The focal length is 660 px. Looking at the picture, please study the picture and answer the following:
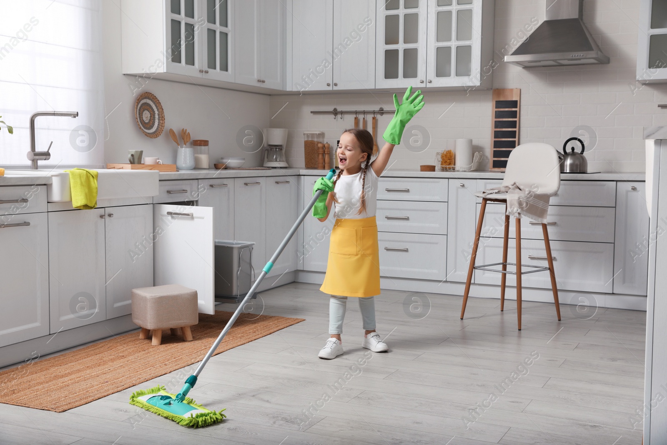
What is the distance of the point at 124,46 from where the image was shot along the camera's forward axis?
3941 mm

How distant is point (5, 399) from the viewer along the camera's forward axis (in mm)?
2365

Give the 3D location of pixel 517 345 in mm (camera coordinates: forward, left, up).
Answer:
(3205, -891, -597)

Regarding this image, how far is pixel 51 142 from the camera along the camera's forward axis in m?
3.34

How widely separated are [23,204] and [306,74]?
2740 mm

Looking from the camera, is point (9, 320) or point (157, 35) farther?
point (157, 35)

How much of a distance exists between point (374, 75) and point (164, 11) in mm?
1631

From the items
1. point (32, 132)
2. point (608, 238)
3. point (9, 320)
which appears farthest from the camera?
point (608, 238)

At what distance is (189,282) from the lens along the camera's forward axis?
3445 mm

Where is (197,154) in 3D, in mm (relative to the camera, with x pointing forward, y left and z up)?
(4512, 925, 460)

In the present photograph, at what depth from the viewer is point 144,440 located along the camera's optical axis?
2016mm

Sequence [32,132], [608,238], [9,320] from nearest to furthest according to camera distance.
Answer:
[9,320] → [32,132] → [608,238]

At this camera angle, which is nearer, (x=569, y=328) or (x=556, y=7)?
(x=569, y=328)

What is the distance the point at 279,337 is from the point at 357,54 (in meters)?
2.39

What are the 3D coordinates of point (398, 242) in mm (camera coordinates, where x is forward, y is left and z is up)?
(4555, -446, -135)

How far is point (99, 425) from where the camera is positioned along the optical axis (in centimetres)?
214

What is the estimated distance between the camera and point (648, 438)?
60.5 inches

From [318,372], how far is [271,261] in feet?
1.76

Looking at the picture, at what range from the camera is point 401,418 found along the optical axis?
2.22 m

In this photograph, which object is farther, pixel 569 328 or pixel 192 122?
pixel 192 122

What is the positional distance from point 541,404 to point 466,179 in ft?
7.00

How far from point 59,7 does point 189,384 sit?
7.73 feet

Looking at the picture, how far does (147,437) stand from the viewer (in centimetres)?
204
